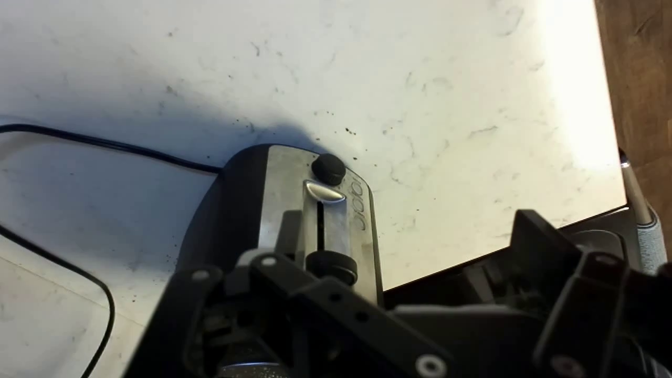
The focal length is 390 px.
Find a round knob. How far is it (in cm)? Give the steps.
Position in the image: (327, 166)
Edges: (315, 160), (342, 178)
Size in pixels = √((342 − 315)² + (178 − 160)²) = 32 px
Physical size ≈ 2.7 cm
Depth = focal length × physical size ÷ size in pixels = 390 × 2.7 ÷ 32 = 32.9 cm
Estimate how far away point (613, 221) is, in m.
0.449
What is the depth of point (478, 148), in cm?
36.7
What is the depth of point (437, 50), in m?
0.299
